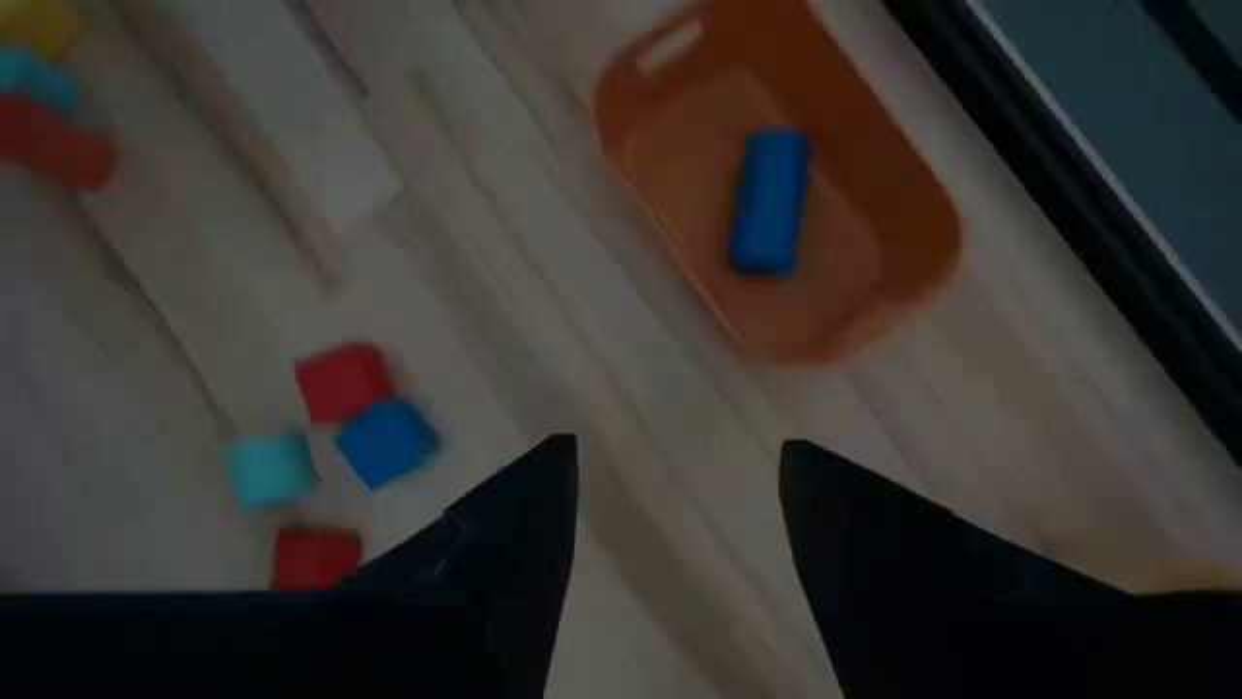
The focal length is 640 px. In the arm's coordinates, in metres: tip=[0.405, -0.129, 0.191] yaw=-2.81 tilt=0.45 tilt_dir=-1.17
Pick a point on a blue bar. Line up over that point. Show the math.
Blue bar: pixel (769, 199)
Going straight down, the gripper lands at: (661, 428)
Error right in the image ~ 0.048 m
Error up in the image ~ 0.104 m
Image right, in the arm's axes = (cos(yaw), sin(yaw)) = (cos(-2.81), sin(-2.81)) = (-0.946, -0.326)
Image up, in the arm's axes = (-sin(yaw), cos(yaw)) = (0.326, -0.946)
Move = error right * image right + error up * image up = 0.048 * (-0.946, -0.326) + 0.104 * (0.326, -0.946) = (-0.012, -0.114) m
New position = tip + move = (0.405, -0.129) + (-0.012, -0.114) = (0.393, -0.243) m
Length of the move = sqrt((-0.012)**2 + (-0.114)**2) = 0.115 m
Lined up before moving (within 0.02 m)? 0.115 >= 0.02, so no
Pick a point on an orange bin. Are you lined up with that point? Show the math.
Orange bin: pixel (893, 245)
Going straight down, the gripper lands at: (661, 428)
Error right in the image ~ 0.107 m
Error up in the image ~ 0.085 m
Image right, in the arm's axes = (cos(yaw), sin(yaw)) = (cos(-2.81), sin(-2.81)) = (-0.946, -0.326)
Image up, in the arm's axes = (-sin(yaw), cos(yaw)) = (0.326, -0.946)
Move = error right * image right + error up * image up = 0.107 * (-0.946, -0.326) + 0.085 * (0.326, -0.946) = (-0.074, -0.115) m
New position = tip + move = (0.405, -0.129) + (-0.074, -0.115) = (0.331, -0.244) m
Length of the move = sqrt((-0.074)**2 + (-0.115)**2) = 0.137 m
Lined up (within 0.02 m)? 0.137 >= 0.02, so no
